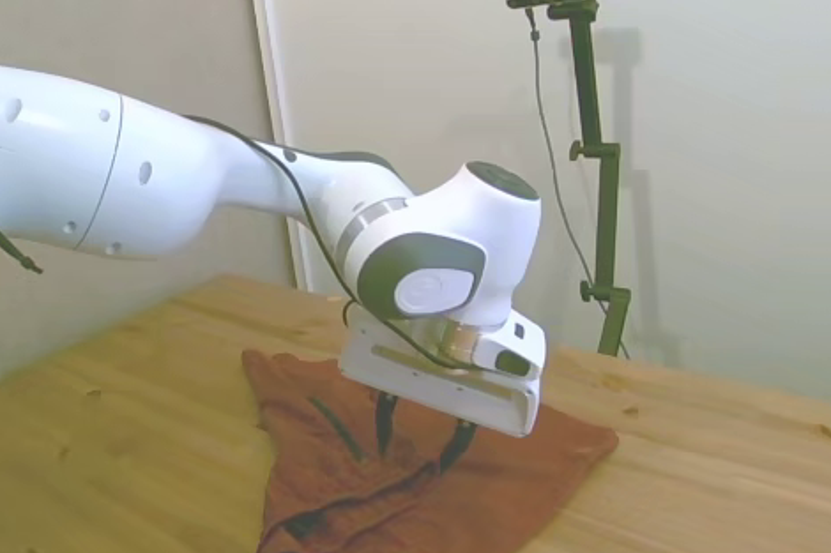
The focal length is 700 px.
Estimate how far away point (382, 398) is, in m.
0.717
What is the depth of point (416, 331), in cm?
65.5
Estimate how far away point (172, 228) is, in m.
0.460
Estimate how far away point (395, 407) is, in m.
0.717
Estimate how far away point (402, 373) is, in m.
0.690
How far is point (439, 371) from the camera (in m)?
0.679
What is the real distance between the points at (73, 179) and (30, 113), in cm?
4.5
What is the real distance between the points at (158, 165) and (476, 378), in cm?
38.7
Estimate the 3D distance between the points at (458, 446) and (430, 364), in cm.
10.0
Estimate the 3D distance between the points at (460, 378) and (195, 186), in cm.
35.2
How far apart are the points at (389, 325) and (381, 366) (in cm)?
4.6
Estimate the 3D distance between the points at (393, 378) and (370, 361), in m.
0.028
